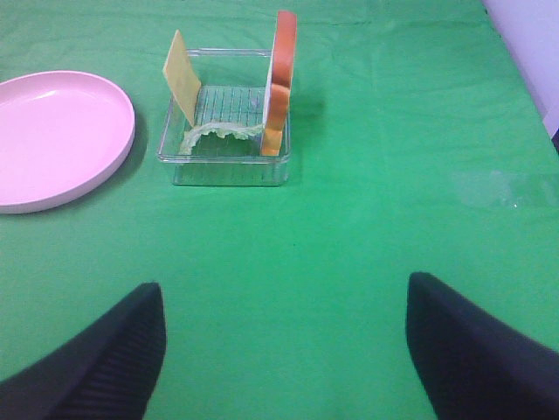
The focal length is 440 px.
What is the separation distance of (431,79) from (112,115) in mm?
412

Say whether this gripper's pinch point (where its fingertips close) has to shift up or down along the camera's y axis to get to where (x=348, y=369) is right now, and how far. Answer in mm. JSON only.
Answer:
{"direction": "down", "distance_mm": 105}

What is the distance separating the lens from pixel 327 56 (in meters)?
0.620

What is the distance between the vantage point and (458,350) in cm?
9.2

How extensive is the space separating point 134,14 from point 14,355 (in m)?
0.527

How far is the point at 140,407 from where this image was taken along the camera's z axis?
100 millimetres

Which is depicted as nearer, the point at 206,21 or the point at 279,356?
the point at 279,356

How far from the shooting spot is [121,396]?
0.296 ft

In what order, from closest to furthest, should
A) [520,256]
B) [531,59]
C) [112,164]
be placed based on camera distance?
1. [520,256]
2. [112,164]
3. [531,59]

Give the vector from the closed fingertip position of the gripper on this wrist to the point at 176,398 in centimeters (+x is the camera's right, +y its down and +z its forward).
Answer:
(-7.7, 12.1, 20.7)

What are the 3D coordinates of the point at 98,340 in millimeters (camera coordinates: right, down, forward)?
(-35, 29, 86)

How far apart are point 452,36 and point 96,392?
703 mm

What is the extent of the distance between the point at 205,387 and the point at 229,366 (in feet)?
0.074

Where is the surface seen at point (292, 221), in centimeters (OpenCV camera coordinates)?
(1.2, 2.8, 43.2)

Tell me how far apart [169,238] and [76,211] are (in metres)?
0.102

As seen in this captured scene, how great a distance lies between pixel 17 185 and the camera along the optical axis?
0.448 metres

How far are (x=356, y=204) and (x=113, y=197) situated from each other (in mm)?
249

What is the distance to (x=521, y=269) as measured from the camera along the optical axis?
0.402m

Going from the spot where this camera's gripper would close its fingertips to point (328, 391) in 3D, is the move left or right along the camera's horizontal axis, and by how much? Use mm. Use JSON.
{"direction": "right", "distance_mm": 37}

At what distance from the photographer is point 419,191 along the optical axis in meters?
0.461

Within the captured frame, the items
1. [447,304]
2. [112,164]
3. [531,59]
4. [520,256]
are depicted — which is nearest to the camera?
[447,304]

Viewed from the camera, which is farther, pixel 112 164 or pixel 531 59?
pixel 531 59

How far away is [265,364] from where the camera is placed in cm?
34.3

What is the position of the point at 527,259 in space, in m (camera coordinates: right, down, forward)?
(0.230, 0.061, 0.409)

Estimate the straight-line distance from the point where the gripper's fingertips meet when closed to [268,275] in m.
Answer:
0.277

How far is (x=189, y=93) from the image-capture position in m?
0.529

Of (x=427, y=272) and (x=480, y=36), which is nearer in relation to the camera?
(x=427, y=272)
